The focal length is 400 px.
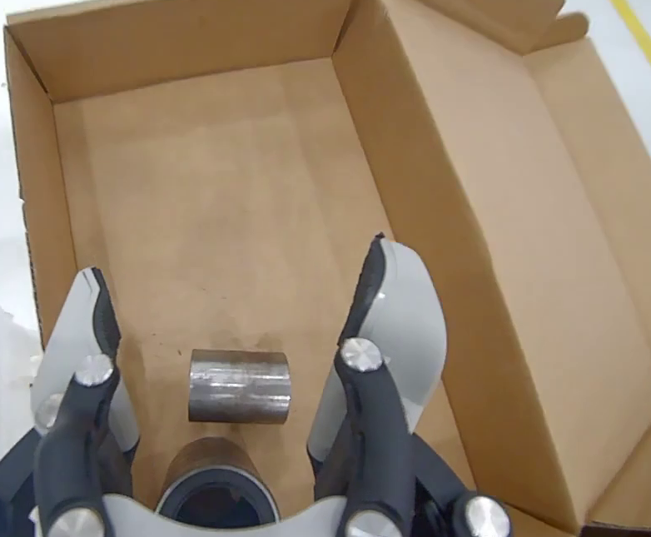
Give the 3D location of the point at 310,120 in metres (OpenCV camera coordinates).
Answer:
(-0.012, -0.102, 0.275)

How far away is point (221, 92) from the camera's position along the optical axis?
0.26 meters

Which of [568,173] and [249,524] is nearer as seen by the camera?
[249,524]

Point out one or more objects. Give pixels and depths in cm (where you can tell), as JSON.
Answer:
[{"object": "short metal sleeve", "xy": [241, 385]}, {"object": "cardboard box", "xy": [223, 174], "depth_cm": 25.0}]

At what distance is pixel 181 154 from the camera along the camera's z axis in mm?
245

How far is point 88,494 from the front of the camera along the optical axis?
0.188 ft

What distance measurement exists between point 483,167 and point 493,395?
12.2cm

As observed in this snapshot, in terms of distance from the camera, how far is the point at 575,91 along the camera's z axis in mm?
356

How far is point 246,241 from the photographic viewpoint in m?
0.24

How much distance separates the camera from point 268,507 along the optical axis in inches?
5.97

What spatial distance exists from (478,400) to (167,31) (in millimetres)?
273

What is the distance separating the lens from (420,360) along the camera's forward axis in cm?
10.0

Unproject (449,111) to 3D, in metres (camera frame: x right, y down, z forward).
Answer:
(0.069, -0.089, 0.239)

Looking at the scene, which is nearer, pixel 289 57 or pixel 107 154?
pixel 107 154

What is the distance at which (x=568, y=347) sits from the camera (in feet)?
0.75

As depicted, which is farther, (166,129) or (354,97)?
(354,97)

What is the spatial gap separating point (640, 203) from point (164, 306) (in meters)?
0.36

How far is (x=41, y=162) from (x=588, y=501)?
0.32m
